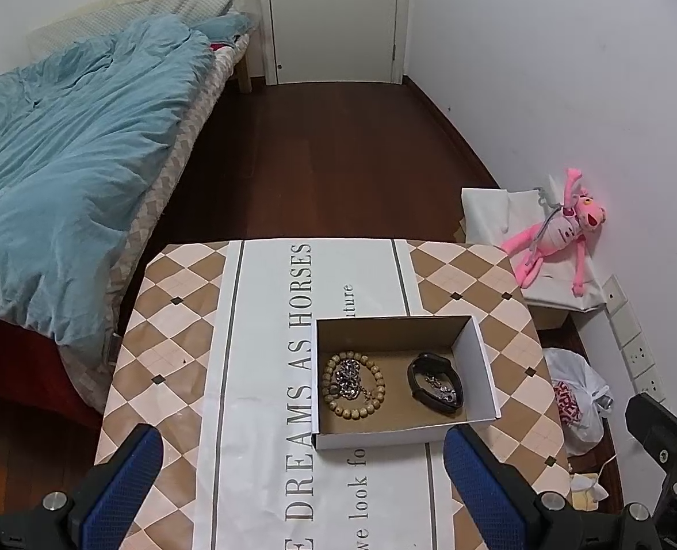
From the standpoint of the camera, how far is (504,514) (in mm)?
66

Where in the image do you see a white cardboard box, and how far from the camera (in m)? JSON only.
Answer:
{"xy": [482, 361], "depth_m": 0.333}

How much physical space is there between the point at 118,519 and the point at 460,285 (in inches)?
19.10

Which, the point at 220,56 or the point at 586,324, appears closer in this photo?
the point at 586,324

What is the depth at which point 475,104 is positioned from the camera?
4.522ft

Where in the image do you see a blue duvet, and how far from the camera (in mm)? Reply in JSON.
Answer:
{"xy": [11, 210], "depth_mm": 338}

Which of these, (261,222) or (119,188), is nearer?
(119,188)

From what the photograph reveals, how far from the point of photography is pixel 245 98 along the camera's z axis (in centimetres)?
200.8

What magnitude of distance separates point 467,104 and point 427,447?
1.58 m

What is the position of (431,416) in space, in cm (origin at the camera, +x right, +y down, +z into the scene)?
(10.6, 15.2, 35.9)

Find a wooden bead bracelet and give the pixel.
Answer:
(352, 385)

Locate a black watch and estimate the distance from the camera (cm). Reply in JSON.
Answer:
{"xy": [433, 382], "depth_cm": 38.4}

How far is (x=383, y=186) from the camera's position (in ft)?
4.56

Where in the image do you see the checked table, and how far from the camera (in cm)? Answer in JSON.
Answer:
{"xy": [178, 348], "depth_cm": 39.7}

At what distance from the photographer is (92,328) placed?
38.2cm

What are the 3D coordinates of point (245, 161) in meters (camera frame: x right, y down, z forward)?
(-0.396, -0.511, 1.479)

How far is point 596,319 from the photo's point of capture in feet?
2.59

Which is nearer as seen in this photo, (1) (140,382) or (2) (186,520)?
(2) (186,520)

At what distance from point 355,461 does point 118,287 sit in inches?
17.76

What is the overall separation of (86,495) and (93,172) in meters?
0.55

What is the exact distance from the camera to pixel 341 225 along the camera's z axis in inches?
48.00

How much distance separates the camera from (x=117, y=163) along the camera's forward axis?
49.4cm
